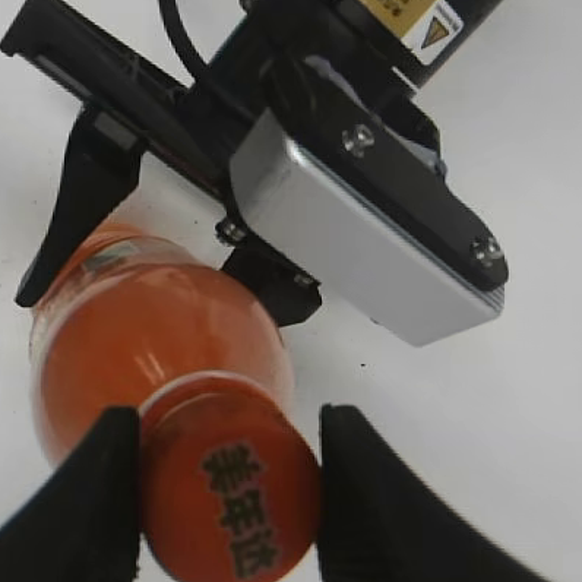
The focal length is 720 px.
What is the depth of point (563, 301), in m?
0.41
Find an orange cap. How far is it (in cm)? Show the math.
Position in the image: (230, 475)
Edges: (142, 486), (319, 486)
Size in pixels = 319 - 142 = 177 px
Physical size ~ 2.7 cm
Distance from the camera = focal length * physical size / size in pixels = 720 * 2.7 / 177 = 11.0 cm
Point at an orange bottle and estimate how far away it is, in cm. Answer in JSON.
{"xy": [142, 326], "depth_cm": 14.8}
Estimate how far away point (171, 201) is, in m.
0.34
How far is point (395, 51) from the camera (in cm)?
20.0
